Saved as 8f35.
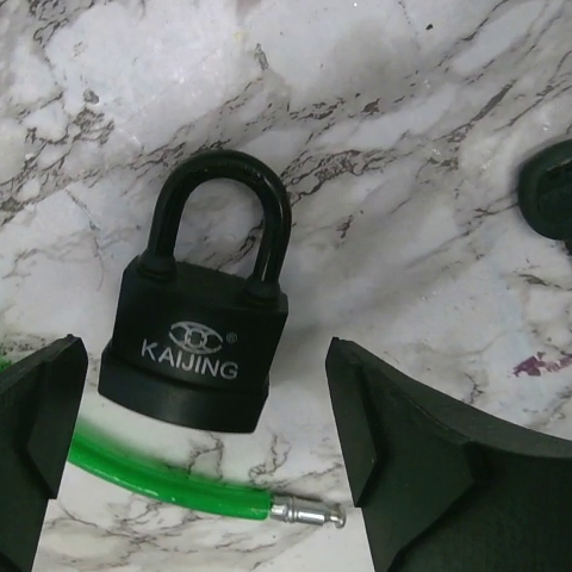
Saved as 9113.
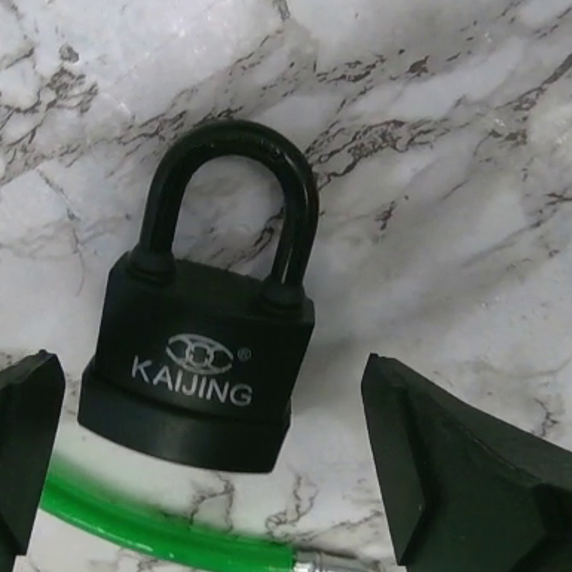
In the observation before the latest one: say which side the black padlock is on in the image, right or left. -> left
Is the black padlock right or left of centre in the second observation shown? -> left
